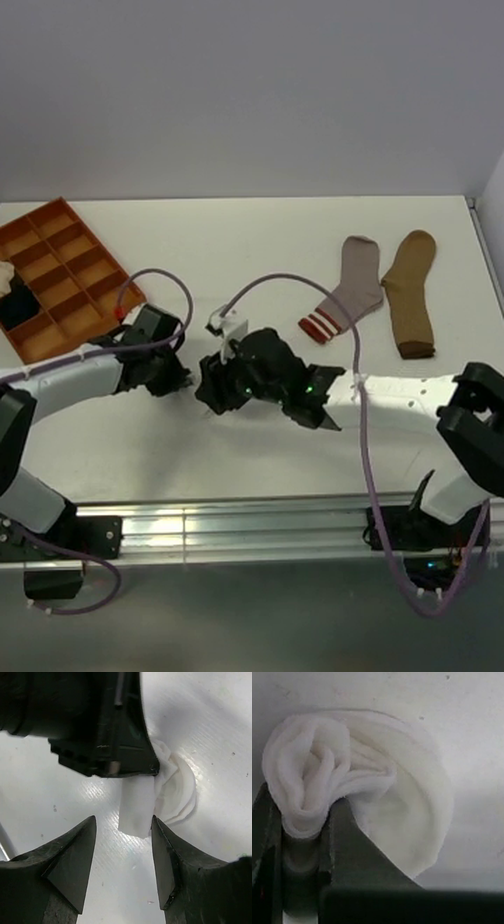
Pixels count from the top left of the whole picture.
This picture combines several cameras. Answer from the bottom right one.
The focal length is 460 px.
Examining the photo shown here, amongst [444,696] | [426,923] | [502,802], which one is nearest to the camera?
[426,923]

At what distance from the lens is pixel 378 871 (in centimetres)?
8.4

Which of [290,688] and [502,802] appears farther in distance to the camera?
[502,802]

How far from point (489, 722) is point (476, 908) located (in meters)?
0.161

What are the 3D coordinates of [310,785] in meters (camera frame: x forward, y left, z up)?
(0.137, 0.020, 0.004)

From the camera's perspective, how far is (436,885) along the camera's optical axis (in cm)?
23.5

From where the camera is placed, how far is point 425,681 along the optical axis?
16.0 centimetres

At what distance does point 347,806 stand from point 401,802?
6.1 centimetres

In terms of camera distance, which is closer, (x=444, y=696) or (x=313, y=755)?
(x=313, y=755)

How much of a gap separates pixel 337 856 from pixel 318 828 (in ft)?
0.073

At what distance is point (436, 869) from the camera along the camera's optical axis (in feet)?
0.743

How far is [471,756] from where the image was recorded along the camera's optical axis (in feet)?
0.634

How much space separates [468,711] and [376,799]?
4.9 centimetres

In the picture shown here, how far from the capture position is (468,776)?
19.9 cm

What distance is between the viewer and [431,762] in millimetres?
179

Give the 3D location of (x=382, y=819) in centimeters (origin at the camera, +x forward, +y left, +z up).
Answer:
(18.4, -0.1, -0.8)

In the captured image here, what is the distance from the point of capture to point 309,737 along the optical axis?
13.9 cm
